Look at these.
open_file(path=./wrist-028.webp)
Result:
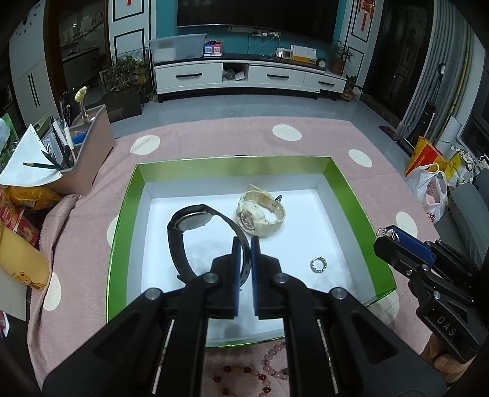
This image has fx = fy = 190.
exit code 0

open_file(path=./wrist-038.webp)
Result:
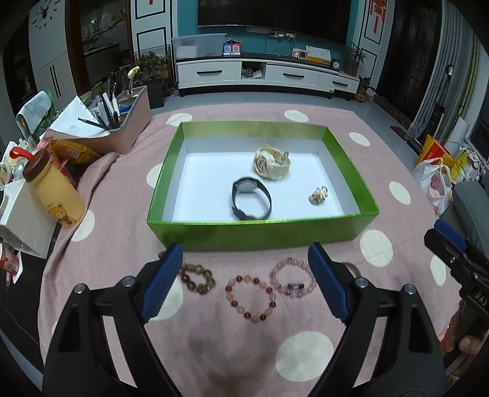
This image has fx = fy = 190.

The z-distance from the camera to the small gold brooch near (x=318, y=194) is 28 centimeters.
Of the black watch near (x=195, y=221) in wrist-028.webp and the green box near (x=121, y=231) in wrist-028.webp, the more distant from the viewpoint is the green box.
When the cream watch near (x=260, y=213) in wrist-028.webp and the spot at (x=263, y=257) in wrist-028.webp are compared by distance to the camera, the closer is the spot at (x=263, y=257) in wrist-028.webp.
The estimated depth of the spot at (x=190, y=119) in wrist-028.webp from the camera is 129 centimeters.
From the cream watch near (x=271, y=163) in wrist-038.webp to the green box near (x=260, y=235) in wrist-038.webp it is 13 centimeters.
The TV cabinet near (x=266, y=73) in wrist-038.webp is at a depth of 155 centimeters.
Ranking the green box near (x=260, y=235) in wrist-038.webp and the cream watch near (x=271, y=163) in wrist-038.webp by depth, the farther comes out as the cream watch.
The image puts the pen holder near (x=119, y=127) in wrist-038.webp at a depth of 33 centimeters.
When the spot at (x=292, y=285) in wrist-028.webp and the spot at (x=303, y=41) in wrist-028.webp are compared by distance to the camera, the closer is the spot at (x=292, y=285) in wrist-028.webp.
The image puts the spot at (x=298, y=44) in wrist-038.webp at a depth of 154 centimeters.
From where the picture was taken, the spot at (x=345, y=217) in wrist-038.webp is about 19 centimeters away.
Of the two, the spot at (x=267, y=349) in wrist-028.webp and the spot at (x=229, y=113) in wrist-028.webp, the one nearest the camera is the spot at (x=267, y=349) in wrist-028.webp.
